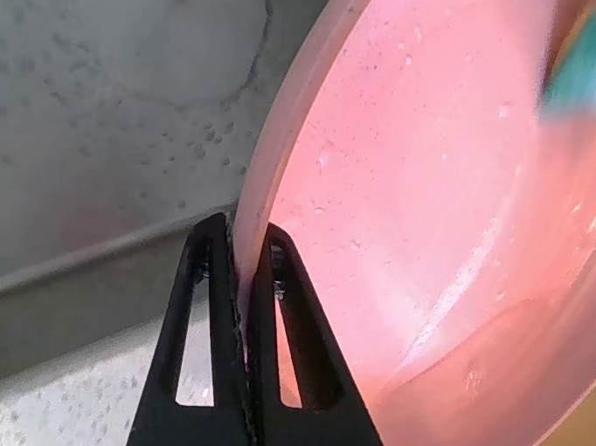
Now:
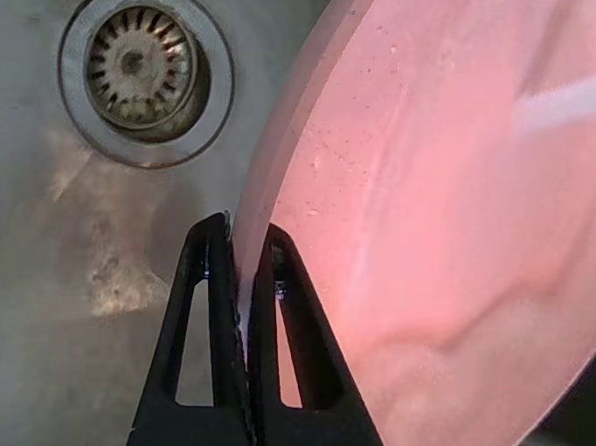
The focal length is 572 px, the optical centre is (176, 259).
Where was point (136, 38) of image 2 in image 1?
out of view
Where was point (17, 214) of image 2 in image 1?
[10, 33]
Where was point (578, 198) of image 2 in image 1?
out of view
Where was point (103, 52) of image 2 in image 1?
out of view
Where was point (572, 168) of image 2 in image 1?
out of view
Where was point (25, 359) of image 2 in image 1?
[44, 145]
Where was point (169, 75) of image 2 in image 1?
out of view
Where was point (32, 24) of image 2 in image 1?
out of view
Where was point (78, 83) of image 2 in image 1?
out of view
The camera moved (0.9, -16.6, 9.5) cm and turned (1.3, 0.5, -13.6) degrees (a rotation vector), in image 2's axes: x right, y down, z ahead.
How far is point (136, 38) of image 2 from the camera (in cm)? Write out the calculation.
In image 1: out of view, so can't triangulate
Depth ≈ 38.5 cm
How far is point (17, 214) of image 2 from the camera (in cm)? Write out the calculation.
In image 1: (10, 33)
Lens distortion: small
With the camera's turn undone = (10, 33) rotated by (-1.3, -0.5, 13.6) degrees = (62, 14)
Parallax in y = 14 − 214 = -200 px
Pixels from centre = 14 − 259 = -245 px
Depth = (focal length × move down − pixels from centre × move ahead) / parallax = (572 × (-16.6) − (-245) × 9.5) / (-200) = (-9495.2 − (-2327.5)) / (-200) = -7167.7 / (-200) = 35.8 cm
